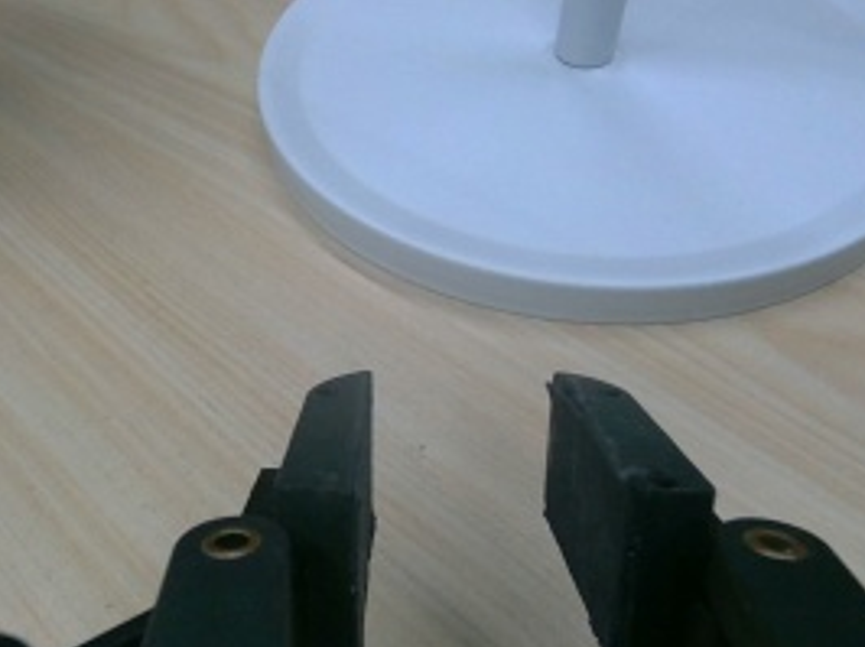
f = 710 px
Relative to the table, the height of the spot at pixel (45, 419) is 0.0 cm.
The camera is 13.5 cm above the table.
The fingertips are 3.9 cm off the table.
